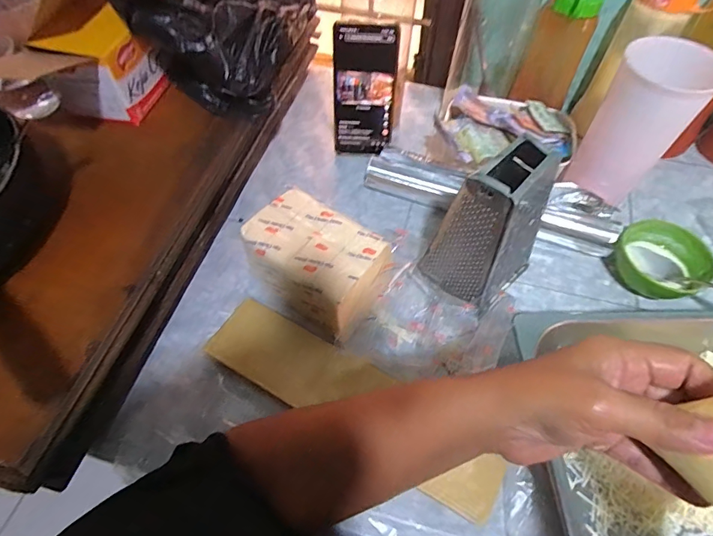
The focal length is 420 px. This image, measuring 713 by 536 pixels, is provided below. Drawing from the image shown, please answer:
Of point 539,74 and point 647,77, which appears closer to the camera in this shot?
point 647,77

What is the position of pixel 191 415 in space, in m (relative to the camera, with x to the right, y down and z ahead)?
(-0.154, 0.138, 0.394)

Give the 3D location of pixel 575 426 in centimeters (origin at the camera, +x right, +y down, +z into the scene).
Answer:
(10.9, 7.8, 20.8)

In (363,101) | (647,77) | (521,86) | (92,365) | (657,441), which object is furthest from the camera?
(521,86)

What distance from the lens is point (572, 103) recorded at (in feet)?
2.090

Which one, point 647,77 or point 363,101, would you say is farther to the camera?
point 363,101

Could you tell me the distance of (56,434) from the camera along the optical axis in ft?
1.046

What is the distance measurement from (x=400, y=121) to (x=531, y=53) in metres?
0.194

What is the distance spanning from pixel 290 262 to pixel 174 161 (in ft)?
0.588

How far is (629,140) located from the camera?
0.435 metres

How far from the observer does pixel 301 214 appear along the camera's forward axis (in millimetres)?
436

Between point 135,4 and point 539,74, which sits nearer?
point 135,4

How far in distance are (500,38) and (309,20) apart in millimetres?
270

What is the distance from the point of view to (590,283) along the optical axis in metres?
0.484

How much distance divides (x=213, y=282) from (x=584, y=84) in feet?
1.930

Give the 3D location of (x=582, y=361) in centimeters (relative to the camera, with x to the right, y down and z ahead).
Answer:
(12.1, 5.0, 22.5)

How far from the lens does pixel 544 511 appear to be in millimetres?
344

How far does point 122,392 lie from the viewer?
385 millimetres

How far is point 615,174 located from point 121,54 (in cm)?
55.4

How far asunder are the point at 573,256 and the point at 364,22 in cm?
36.9

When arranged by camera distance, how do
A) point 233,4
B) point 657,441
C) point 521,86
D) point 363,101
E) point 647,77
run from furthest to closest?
point 521,86, point 363,101, point 233,4, point 647,77, point 657,441

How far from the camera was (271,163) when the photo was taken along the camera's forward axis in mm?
582

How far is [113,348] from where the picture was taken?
35.3 cm
